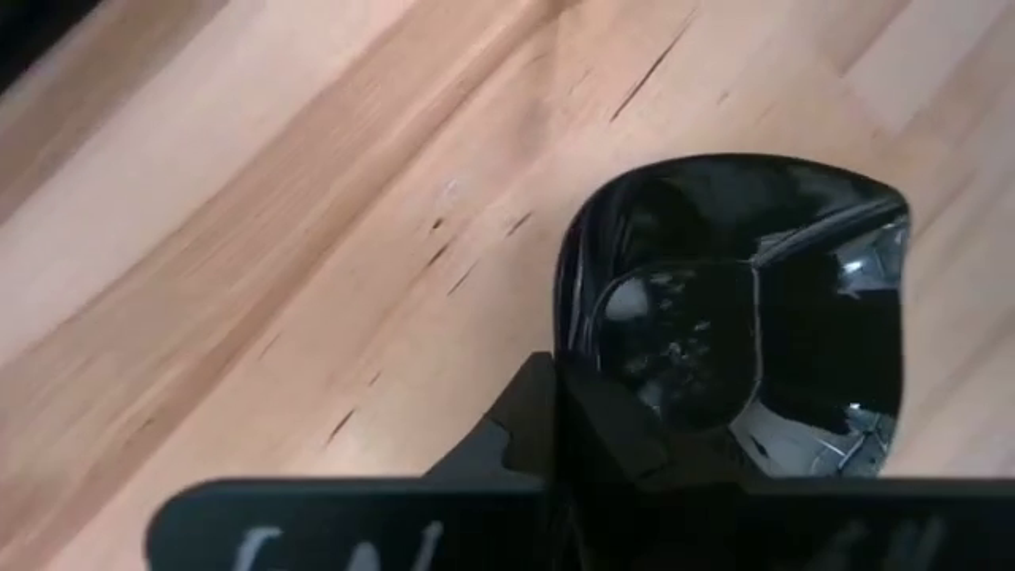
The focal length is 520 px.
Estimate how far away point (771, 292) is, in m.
0.123
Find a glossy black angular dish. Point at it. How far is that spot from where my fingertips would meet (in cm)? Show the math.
Where the fingertips would meet: pixel (559, 380), depth ≈ 11.0 cm
Glossy black angular dish: pixel (727, 295), depth ≈ 12.1 cm
Ahead = object depth - fingertip depth = 12.1 - 11.0 = 1.1 cm
Right of the fingertips ≈ 4.1 cm
Down from the fingertips ≈ -1.8 cm
Straight-line distance = √(ahead² + right² + down²) = √(1.1² + 4.1² + (-1.8)²) = 4.6 cm
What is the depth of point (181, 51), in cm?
10.7
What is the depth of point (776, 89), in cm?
13.1
